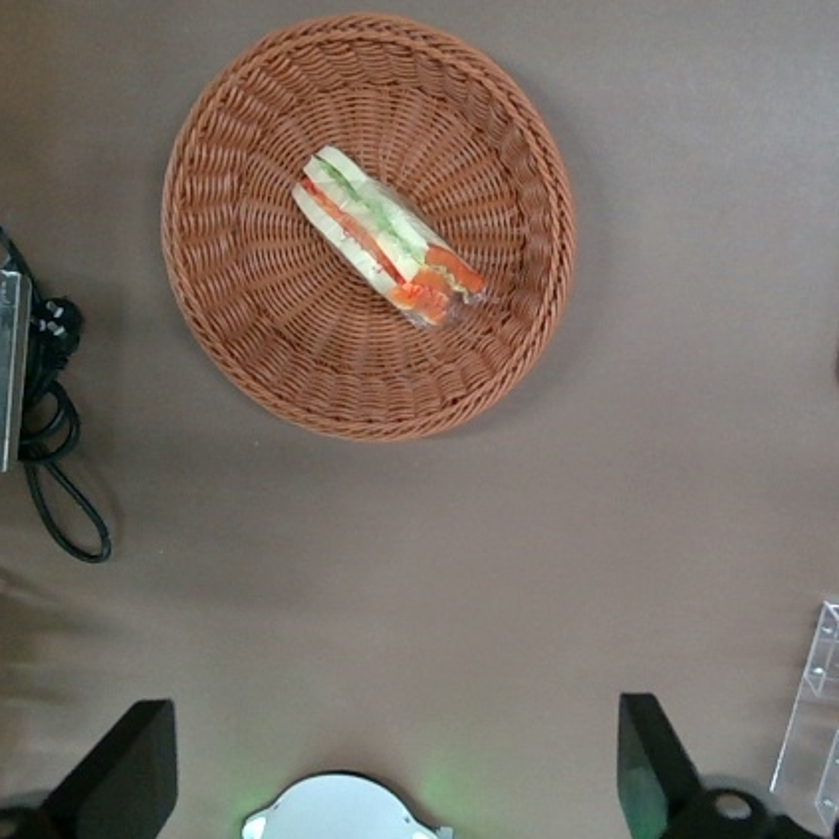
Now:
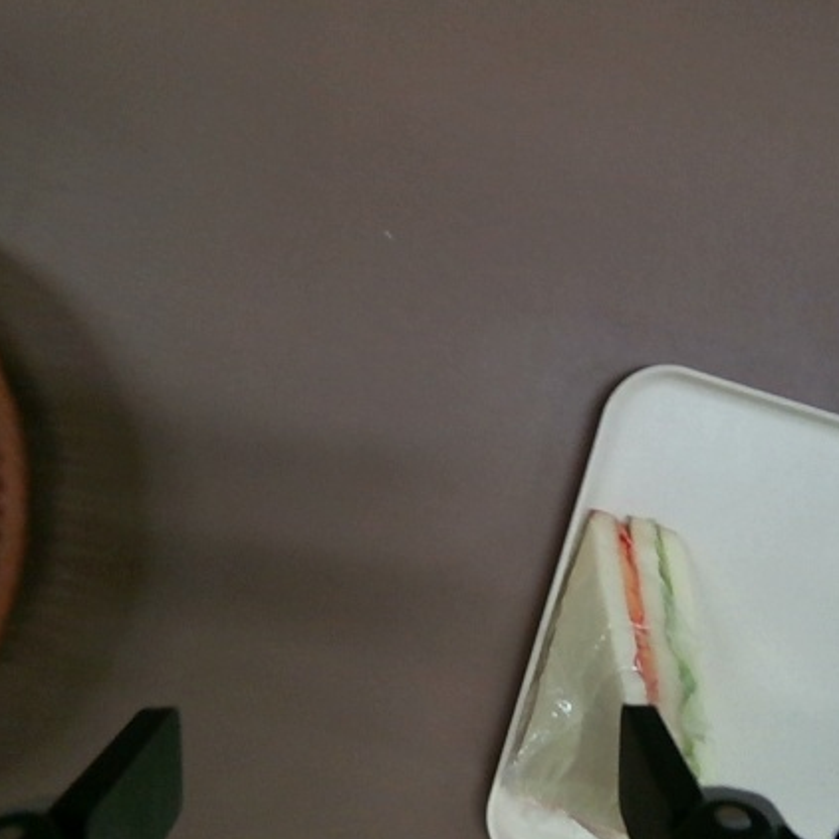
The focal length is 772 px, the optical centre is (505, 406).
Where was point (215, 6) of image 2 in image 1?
out of view
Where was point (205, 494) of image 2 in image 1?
[644, 197]
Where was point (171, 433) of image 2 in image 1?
[618, 160]
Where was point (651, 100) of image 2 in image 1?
out of view
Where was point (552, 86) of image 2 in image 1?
out of view
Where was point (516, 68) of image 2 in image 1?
out of view
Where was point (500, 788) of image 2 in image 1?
out of view
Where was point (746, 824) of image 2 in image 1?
on the gripper
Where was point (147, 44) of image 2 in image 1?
out of view
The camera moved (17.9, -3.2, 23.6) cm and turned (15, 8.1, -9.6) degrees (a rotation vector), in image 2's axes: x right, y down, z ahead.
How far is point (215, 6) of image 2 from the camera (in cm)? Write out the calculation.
Same point in image 1: out of view, so can't triangulate
Estimated depth ≈ 37.6 cm
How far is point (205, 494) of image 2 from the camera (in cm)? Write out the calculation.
Same point in image 1: (644, 197)
Lens distortion: small
Without the rotation = (644, 197) rotated by (-15, -8.1, 9.6) degrees = (545, 421)
Disparity in x = 545 - 205 = 340 px
Pixels from centre = 545 - 505 = 40 px
Depth = (focal length * move right - pixels from centre * move ahead) / disparity = (772 * 17.9 - 40 * 23.6) / 340 = (13818.8 - 944) / 340 = 12874.8 / 340 = 37.9 cm
